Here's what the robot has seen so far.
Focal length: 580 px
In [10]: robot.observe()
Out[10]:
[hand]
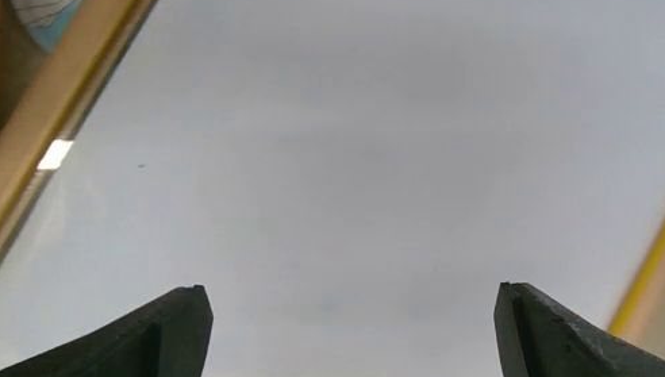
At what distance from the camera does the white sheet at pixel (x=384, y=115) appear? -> 11.6 in
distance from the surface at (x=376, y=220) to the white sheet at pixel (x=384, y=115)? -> 2.1 in
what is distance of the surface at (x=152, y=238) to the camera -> 10.9 in
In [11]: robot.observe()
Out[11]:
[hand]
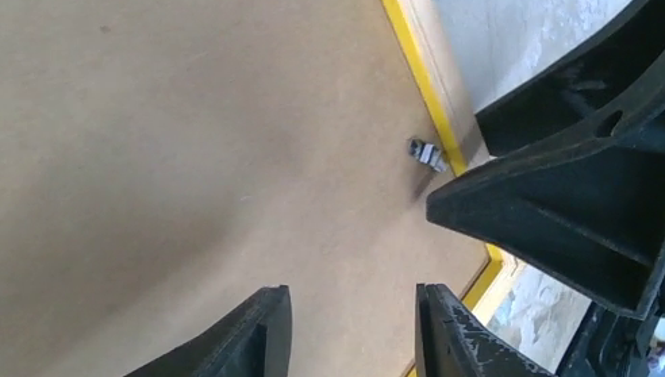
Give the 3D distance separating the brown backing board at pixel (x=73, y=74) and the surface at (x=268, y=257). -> 3.0 in
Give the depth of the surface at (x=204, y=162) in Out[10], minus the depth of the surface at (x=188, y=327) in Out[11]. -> 4.2 in
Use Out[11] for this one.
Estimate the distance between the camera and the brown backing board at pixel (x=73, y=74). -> 5.5 in
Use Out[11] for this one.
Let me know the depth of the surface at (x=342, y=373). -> 8.4 in
